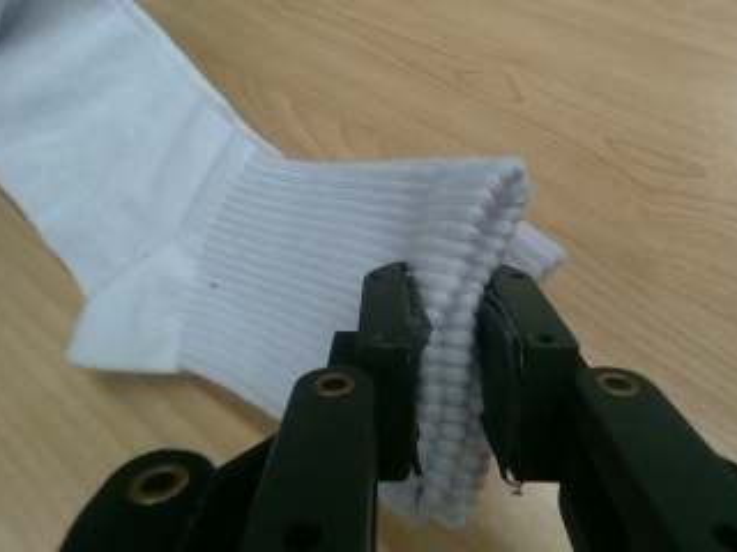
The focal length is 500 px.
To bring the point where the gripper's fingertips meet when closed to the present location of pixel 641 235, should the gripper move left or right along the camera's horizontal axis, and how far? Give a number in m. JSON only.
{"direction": "right", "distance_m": 0.078}

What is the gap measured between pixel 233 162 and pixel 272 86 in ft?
0.197

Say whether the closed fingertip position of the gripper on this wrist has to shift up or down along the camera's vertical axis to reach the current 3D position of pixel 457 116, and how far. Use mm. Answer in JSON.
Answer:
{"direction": "up", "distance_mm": 73}

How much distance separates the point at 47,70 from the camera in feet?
0.713

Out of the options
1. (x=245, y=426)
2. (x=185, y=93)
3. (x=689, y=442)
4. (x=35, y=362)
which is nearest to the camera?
(x=689, y=442)

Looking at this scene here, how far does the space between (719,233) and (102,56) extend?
0.246 m

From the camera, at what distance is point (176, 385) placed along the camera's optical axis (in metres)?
0.171

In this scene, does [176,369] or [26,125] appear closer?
[176,369]

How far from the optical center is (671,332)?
0.490 ft

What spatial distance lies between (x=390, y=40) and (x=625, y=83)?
0.106 metres

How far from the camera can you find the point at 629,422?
60 mm

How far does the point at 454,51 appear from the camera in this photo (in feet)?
0.728

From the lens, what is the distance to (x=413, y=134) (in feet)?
0.668

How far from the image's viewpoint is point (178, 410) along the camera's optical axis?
0.167 metres

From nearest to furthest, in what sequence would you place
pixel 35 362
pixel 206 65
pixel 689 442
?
pixel 689 442, pixel 35 362, pixel 206 65

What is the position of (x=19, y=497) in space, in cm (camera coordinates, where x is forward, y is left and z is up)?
(16.3, 10.9, -7.0)

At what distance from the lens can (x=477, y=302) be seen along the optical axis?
0.092m

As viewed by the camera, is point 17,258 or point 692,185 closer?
point 692,185

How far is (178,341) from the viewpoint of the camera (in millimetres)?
165

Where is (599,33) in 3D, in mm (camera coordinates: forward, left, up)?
(213, -102, 107)

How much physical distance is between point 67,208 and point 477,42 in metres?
0.187

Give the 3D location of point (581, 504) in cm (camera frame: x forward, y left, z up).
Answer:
(6.7, -3.0, -3.2)

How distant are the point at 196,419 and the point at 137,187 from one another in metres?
0.095

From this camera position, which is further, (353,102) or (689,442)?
(353,102)

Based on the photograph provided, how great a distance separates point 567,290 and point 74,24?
222mm

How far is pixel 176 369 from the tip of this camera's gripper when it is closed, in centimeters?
9.8

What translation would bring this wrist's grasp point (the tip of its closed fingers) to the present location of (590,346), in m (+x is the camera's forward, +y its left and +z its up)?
(0.040, -0.054, -0.016)
